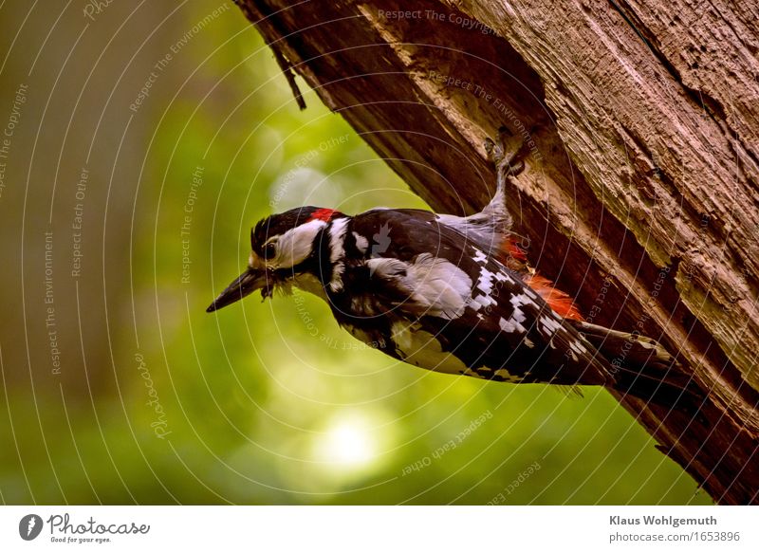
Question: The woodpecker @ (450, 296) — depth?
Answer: 40.1 cm

